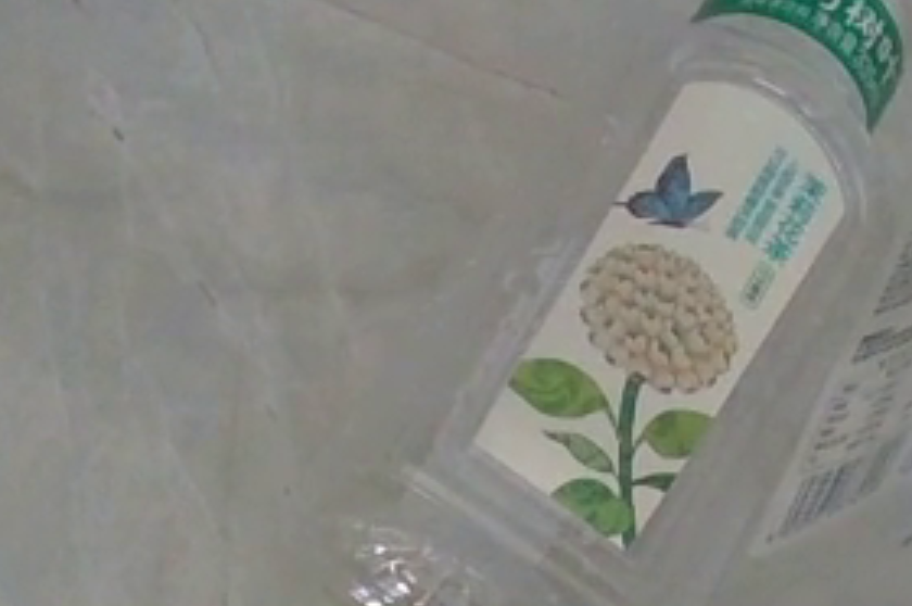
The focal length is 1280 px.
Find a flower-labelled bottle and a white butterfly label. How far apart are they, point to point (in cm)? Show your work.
Flower-labelled bottle: pixel (591, 490), depth ~ 17.1 cm
White butterfly label: pixel (711, 232), depth ~ 18.7 cm
Offset across the image ~ 4.2 cm
Depth offset = 18.7 - 17.1 = 1.6 cm
Total distance = sqrt(offset across the image**2 + depth offset**2) = sqrt(4.2**2 + 1.6**2) = 4.5 cm
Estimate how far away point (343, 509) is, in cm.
21.7
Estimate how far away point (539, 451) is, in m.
0.170
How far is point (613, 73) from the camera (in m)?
0.261
